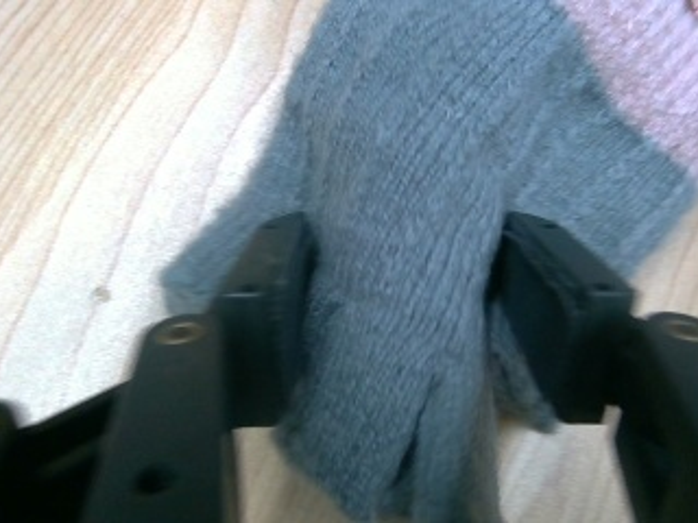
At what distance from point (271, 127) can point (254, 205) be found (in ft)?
0.085

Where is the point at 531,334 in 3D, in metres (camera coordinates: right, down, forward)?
(0.033, 0.013, 0.083)

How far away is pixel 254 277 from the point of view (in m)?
0.079

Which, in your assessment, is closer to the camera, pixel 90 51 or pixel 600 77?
pixel 600 77

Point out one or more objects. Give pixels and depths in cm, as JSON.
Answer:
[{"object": "grey knit", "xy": [404, 271], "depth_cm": 9.0}]

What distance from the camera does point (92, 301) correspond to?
0.114 metres

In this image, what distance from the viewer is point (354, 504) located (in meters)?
0.088

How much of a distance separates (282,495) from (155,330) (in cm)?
5.2

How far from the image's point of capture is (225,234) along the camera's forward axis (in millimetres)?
111

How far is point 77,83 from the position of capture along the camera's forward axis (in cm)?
12.8

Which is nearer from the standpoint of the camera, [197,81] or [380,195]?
[380,195]

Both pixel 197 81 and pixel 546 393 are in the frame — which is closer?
pixel 546 393

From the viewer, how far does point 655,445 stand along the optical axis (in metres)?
0.060

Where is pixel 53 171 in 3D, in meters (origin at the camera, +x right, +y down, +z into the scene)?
(-0.074, -0.023, 0.122)

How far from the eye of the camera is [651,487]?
61 millimetres

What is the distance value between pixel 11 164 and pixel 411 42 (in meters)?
0.102

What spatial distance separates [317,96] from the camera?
10.4 cm

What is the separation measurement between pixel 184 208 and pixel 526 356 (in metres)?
0.086
